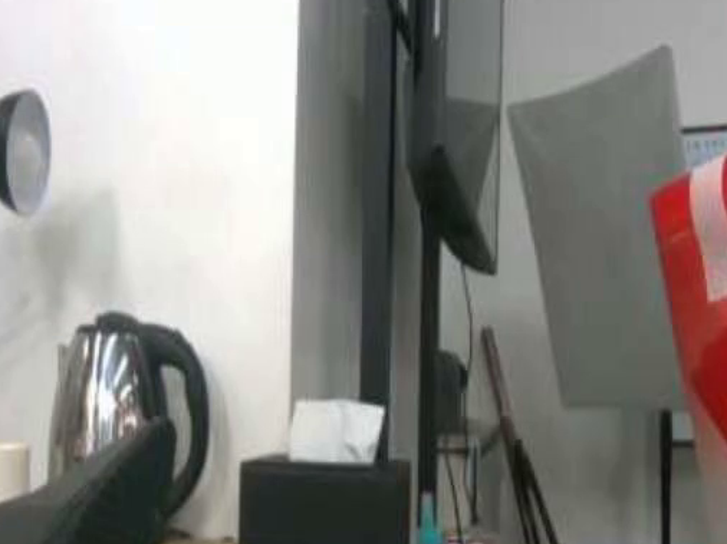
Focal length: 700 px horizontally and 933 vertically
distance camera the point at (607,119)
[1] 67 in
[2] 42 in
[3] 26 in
[1]

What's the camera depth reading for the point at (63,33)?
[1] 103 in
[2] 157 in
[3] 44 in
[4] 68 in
[3]

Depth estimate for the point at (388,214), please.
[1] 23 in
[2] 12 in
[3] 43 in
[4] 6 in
[3]

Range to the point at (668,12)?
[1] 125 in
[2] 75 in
[1]

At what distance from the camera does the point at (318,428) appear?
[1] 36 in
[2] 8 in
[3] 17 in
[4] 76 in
[1]

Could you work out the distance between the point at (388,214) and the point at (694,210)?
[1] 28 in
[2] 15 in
[1]

